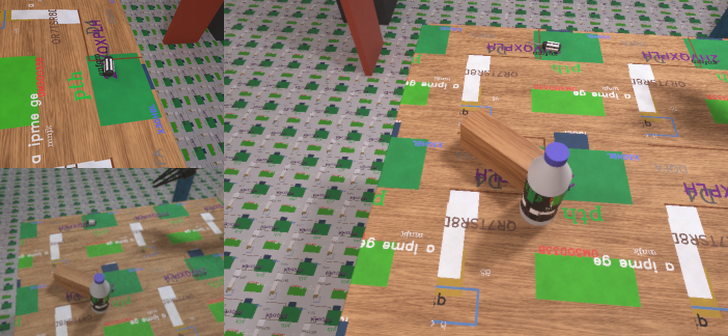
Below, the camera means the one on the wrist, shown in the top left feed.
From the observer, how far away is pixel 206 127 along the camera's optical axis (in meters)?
1.278

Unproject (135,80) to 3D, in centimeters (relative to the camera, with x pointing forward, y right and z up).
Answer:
(42.3, 4.4, 0.6)

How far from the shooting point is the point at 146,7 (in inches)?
74.58

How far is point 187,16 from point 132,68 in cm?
119.7

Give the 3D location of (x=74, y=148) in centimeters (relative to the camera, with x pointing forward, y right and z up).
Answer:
(32.8, -5.6, -9.7)

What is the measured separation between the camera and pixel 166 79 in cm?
144.5

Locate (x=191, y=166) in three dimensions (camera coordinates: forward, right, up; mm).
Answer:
(1127, 406, -420)

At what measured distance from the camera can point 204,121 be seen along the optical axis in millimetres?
1302

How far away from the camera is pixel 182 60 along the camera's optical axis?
5.177 ft

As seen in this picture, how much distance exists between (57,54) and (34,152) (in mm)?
194

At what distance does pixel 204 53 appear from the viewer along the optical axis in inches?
65.34

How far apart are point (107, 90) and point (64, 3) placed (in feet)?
0.879

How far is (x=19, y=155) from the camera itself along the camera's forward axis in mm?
310

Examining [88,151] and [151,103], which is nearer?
[88,151]

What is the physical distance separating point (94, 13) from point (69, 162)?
35.0 cm

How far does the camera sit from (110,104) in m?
0.383

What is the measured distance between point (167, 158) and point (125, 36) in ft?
0.901

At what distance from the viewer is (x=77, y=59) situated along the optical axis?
1.415 feet

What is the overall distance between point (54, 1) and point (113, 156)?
1.287 ft
